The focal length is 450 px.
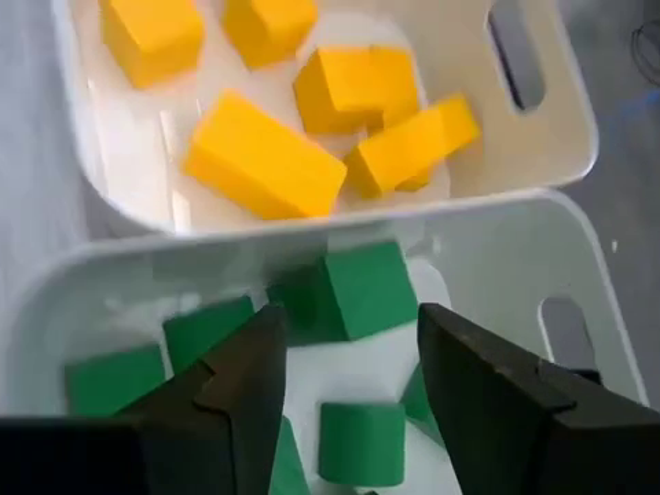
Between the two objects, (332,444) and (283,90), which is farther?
(283,90)

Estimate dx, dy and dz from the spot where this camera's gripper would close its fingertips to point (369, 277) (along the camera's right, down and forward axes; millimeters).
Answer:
(8, -9, 31)

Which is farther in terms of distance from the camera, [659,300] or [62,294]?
[659,300]

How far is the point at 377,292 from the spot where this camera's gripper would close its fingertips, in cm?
3.3

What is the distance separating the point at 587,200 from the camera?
1.68 m

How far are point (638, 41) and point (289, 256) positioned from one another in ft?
8.57

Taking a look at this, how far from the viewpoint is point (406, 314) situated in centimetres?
14.3

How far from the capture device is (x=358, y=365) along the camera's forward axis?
207 millimetres

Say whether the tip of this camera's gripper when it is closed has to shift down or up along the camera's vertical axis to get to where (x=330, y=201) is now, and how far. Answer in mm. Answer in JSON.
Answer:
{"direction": "up", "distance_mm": 37}

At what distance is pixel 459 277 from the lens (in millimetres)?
229

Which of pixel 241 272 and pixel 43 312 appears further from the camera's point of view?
pixel 241 272

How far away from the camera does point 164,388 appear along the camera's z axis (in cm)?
6.3

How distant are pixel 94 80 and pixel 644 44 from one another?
2.64m

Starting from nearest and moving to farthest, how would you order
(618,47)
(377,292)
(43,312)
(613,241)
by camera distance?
(43,312) < (377,292) < (613,241) < (618,47)

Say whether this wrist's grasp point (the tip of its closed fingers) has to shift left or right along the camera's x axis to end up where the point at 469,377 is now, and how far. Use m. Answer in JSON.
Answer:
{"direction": "right", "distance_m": 0.020}

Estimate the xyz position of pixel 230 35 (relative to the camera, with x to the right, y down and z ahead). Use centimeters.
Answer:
(-4.8, -10.1, 20.9)

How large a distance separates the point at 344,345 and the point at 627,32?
254.2 centimetres

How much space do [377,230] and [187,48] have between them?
0.367ft

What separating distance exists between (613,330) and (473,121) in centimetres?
11.7

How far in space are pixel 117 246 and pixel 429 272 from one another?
0.556 feet

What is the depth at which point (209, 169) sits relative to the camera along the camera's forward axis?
0.578 ft

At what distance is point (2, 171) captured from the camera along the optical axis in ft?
0.53

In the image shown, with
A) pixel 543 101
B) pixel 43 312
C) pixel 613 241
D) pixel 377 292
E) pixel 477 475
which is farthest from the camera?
pixel 613 241

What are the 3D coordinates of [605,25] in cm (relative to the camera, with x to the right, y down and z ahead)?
(122.5, -98.8, 203.0)

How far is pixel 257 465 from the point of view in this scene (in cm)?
7.4

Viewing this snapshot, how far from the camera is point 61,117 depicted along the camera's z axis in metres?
0.17

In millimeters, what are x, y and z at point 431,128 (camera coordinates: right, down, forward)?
(48, -57, 216)
